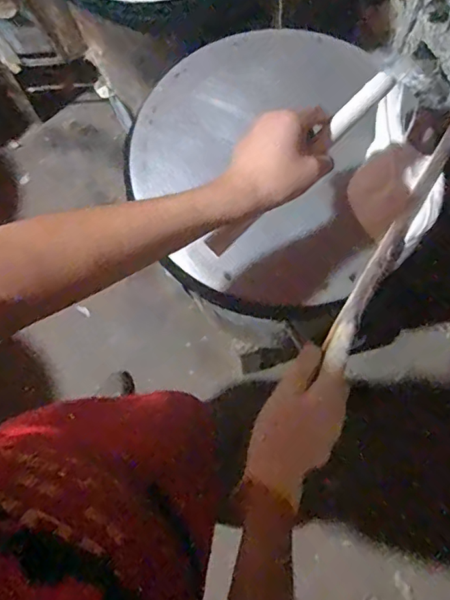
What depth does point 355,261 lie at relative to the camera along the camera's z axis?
551 mm

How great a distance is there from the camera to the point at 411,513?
1.297 meters

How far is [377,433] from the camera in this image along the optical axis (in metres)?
1.413

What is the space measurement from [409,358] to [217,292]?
0.983 metres

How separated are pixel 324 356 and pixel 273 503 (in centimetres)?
13.9

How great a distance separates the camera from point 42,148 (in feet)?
4.927

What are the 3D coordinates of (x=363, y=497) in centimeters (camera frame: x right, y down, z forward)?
(36.9, 50.6, 137.3)

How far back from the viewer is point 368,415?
55.89 inches

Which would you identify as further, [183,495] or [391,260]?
[391,260]

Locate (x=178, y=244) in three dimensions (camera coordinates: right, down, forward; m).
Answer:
(-0.036, -0.045, 0.391)

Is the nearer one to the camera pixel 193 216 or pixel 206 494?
pixel 193 216

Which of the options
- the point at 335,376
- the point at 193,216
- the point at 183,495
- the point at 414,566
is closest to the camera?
the point at 193,216

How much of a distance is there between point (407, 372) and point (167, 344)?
660mm

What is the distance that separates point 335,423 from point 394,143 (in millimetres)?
323

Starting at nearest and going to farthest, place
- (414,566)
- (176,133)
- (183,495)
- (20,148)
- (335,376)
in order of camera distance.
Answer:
(183,495)
(335,376)
(176,133)
(414,566)
(20,148)

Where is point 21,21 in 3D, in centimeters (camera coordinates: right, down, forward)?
(-43.4, -59.7, 102.9)

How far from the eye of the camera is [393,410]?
1385 millimetres

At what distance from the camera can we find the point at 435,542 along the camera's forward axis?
1.240m

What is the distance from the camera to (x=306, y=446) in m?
0.484

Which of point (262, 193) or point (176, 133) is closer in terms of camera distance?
point (262, 193)

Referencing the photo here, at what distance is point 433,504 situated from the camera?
4.212ft

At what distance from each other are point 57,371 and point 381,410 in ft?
2.828

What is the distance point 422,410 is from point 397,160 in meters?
0.999
